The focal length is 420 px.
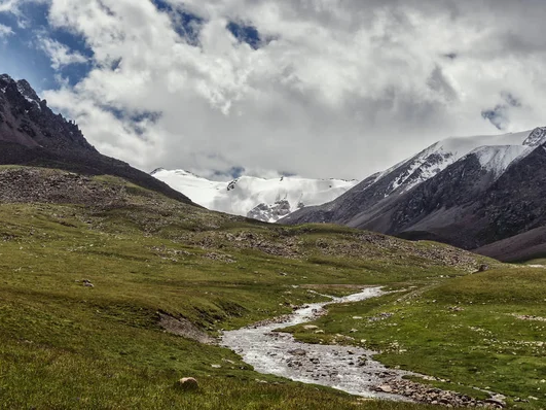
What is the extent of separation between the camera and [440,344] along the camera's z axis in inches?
1904

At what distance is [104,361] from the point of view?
25870 mm

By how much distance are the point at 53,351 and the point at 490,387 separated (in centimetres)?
3122

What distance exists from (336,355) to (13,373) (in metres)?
35.4

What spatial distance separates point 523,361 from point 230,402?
32.5m

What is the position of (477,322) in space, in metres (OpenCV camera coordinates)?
(27.43, 15.81, 56.92)

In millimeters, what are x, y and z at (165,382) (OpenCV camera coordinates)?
(-5502, 9040, 21510)

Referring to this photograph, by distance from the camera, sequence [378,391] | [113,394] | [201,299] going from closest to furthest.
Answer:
1. [113,394]
2. [378,391]
3. [201,299]

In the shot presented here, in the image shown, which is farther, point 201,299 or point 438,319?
point 201,299

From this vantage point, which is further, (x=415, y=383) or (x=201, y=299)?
(x=201, y=299)

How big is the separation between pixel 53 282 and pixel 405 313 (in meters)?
56.7

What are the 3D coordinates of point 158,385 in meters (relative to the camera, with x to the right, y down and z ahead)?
(-5.48, 8.67, 20.28)

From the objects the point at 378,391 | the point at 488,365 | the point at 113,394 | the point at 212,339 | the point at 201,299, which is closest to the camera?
the point at 113,394

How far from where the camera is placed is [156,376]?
2300 cm

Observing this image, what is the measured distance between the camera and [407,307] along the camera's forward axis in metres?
75.1

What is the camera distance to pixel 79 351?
3074 centimetres

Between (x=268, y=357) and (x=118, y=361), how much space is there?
18.6 meters

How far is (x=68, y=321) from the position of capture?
1537 inches

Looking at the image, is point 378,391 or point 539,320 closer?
point 378,391

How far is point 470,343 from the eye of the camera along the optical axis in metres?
47.8

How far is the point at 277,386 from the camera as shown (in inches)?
971

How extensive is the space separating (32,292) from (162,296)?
778 inches

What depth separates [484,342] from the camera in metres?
47.7
